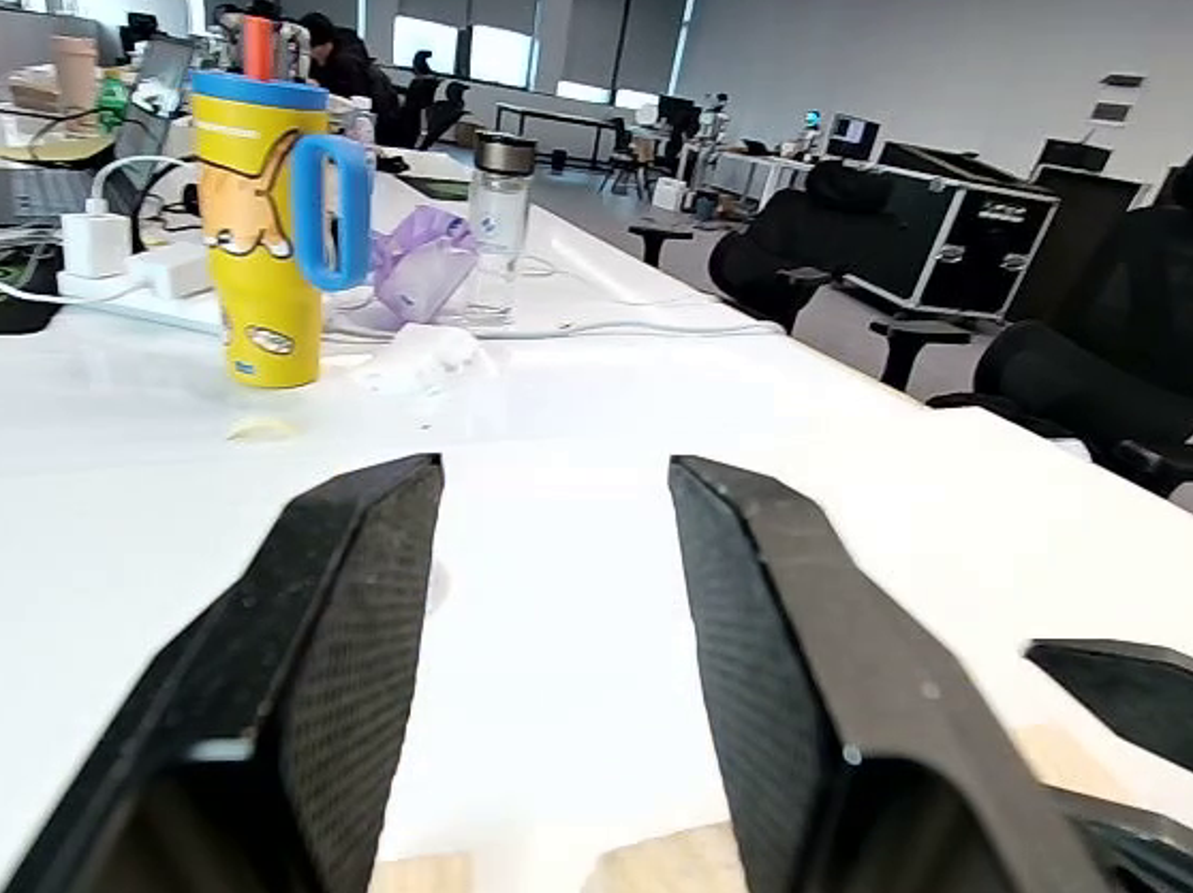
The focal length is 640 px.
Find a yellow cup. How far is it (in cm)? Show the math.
Location: (266, 146)
Opposite edges: (276, 83), (297, 385)
Span in pixels = √((297 - 276)² + (385 - 83)²) = 303 px
Physical span ≈ 18.4 cm
Distance from the camera = focal length · physical span / span in pixels = 640 · 18.4 / 303 = 38.9 cm
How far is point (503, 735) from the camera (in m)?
0.236
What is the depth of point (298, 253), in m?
0.401
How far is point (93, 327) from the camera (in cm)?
47.8
